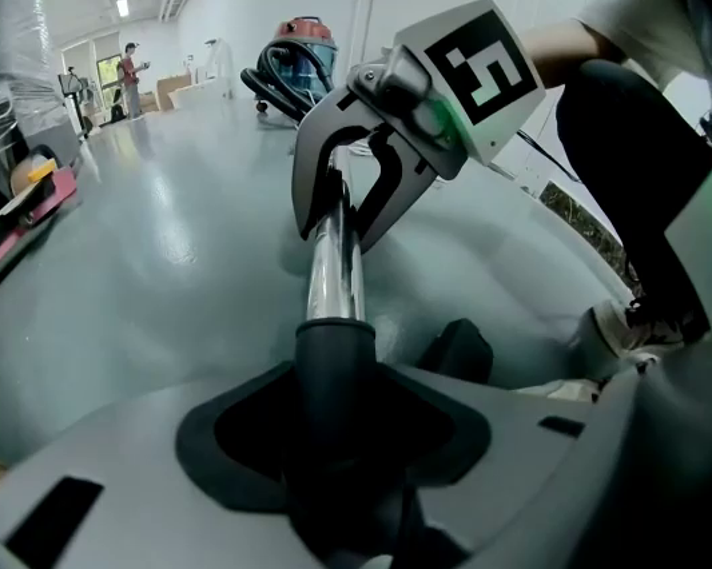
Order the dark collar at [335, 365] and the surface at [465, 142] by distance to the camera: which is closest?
dark collar at [335, 365]

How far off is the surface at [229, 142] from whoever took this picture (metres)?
0.38

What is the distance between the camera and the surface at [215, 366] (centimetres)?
12

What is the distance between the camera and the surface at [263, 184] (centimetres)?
27

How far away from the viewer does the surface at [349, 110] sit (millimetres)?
105

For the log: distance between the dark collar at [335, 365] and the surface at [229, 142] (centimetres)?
58

